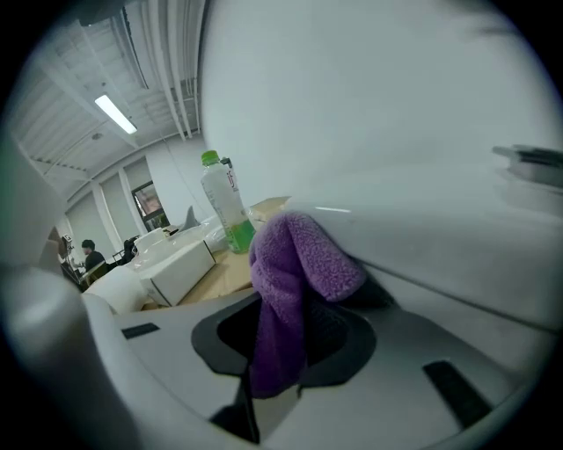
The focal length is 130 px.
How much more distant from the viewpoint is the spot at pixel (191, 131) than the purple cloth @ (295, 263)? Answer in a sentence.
Relative to the camera, the spot at pixel (191, 131) is deeper than the purple cloth @ (295, 263) by 2264 mm.
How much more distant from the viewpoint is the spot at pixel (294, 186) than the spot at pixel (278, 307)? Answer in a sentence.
Relative to the camera, the spot at pixel (294, 186) is deeper than the spot at pixel (278, 307) by 441 mm.
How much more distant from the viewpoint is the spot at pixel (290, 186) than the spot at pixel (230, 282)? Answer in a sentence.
Relative to the camera, the spot at pixel (290, 186) is deeper than the spot at pixel (230, 282) by 384 mm.
